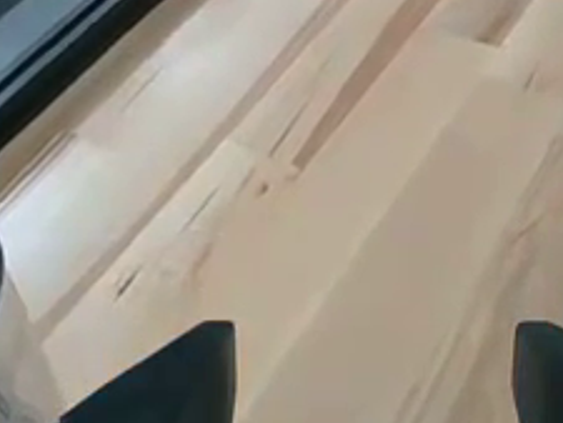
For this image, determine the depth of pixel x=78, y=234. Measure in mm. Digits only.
356
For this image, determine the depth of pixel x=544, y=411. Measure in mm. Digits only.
94
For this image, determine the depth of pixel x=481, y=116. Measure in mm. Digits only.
367
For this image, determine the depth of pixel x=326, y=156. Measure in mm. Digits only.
365
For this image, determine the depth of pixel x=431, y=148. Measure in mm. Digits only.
359
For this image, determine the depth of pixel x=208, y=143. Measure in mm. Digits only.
381
